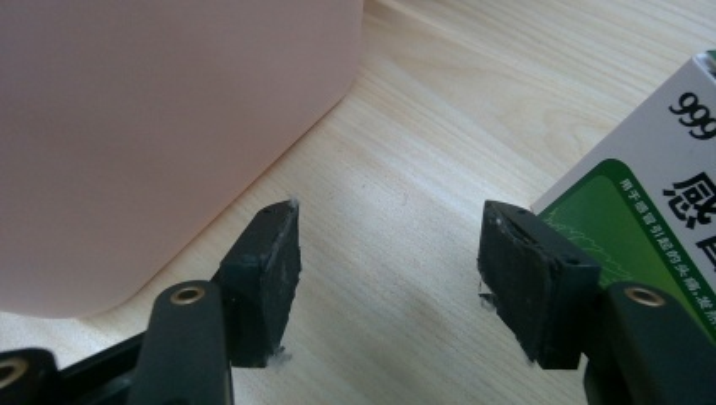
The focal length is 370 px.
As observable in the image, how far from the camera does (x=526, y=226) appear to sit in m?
0.082

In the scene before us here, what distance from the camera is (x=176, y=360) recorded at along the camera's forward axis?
0.051 metres

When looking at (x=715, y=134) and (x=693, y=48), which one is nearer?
(x=715, y=134)

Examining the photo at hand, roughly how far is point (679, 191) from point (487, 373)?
0.242 ft

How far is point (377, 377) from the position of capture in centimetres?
11.5

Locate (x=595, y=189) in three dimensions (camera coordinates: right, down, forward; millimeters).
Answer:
(70, -4, 107)

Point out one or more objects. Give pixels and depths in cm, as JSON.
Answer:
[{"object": "green-and-white carton", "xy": [666, 210], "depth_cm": 8.8}, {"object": "pink box", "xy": [152, 127], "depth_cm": 8.7}]

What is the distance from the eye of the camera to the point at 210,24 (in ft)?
0.271

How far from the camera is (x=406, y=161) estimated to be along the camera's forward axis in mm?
150

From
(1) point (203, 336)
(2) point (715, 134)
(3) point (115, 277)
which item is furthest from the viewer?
(3) point (115, 277)

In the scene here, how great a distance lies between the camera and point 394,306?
12.5 centimetres

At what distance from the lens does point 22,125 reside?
0.212ft

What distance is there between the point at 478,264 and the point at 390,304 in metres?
0.034

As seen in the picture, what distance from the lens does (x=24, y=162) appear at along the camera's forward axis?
0.069m

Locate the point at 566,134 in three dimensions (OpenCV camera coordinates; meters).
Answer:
(0.092, -0.030, 0.161)

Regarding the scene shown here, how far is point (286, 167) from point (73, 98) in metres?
0.082

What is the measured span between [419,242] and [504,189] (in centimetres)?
4.3

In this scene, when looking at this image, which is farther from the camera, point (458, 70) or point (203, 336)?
point (458, 70)
